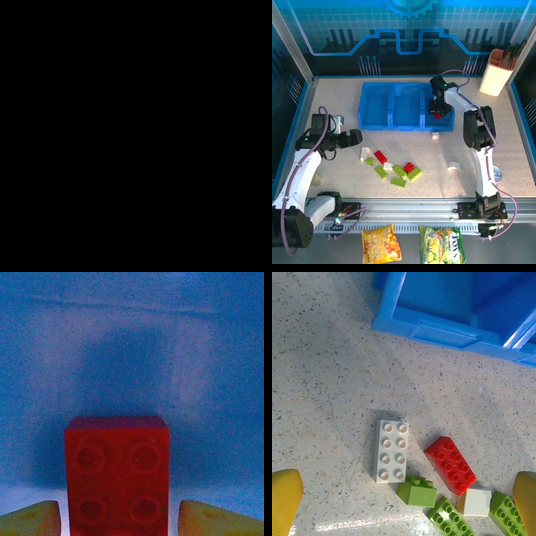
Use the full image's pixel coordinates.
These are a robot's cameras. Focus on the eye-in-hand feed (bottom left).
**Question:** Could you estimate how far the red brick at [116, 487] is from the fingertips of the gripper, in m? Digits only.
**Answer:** 0.017

